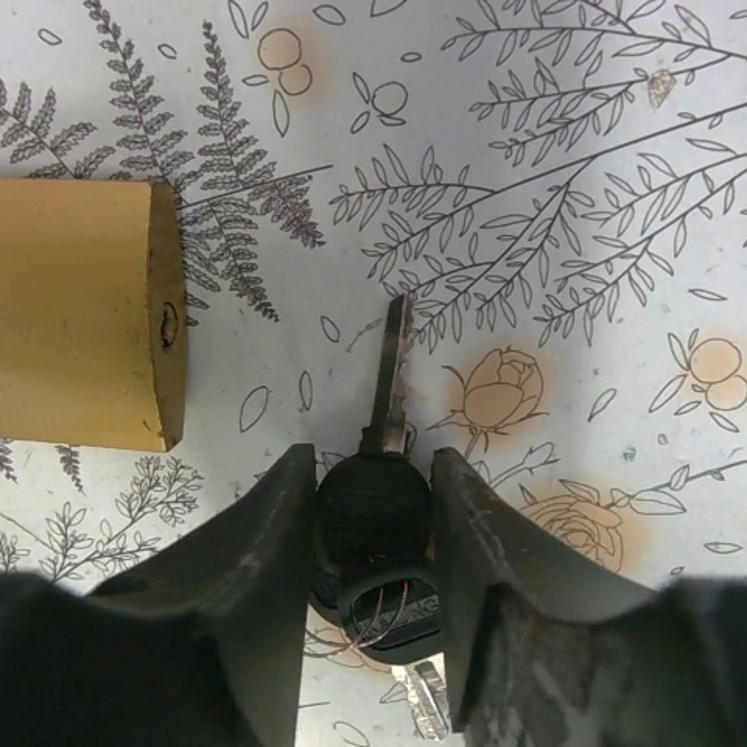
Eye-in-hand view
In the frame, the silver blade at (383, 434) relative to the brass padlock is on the right.
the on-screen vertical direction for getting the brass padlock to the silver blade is down
